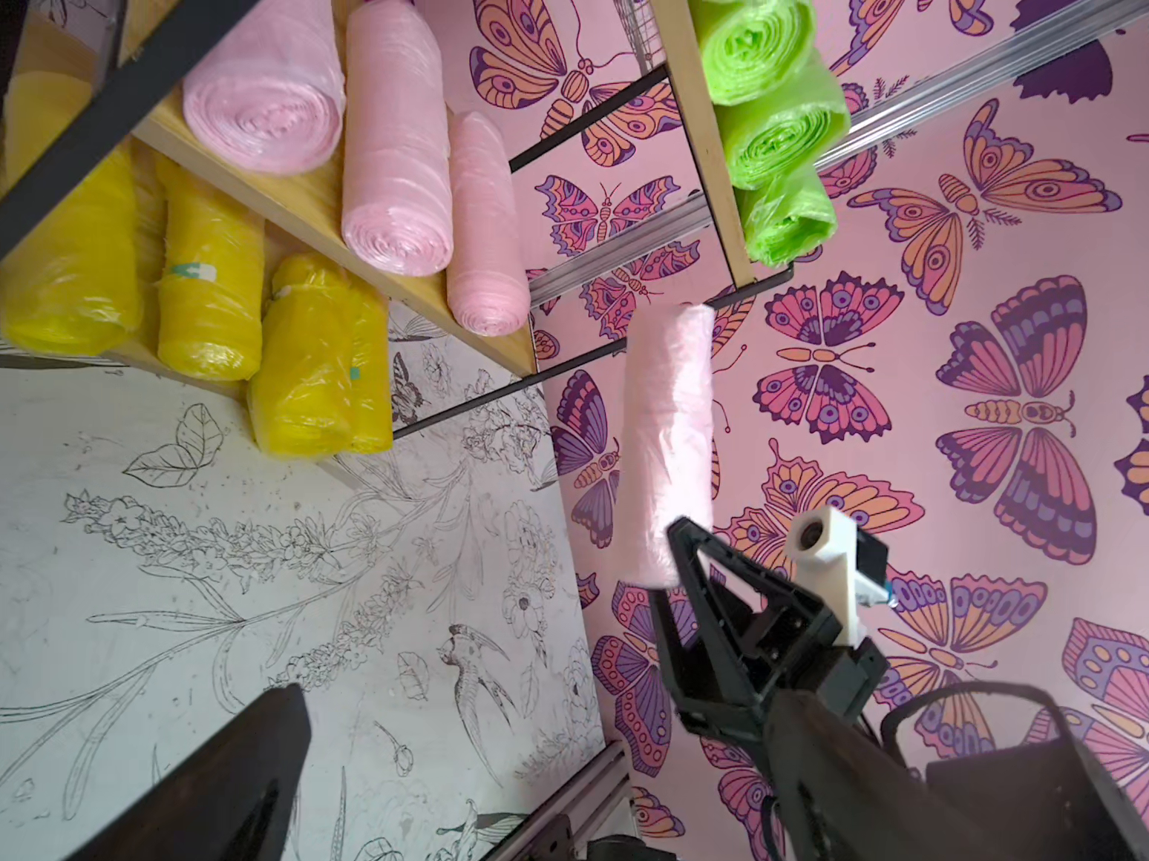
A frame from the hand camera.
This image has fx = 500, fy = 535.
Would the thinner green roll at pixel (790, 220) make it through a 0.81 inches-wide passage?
no
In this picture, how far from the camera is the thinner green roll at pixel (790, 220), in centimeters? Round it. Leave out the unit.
31
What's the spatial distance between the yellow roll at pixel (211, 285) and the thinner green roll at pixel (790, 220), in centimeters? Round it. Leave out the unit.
36
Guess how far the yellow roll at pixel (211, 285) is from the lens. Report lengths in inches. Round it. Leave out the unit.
12
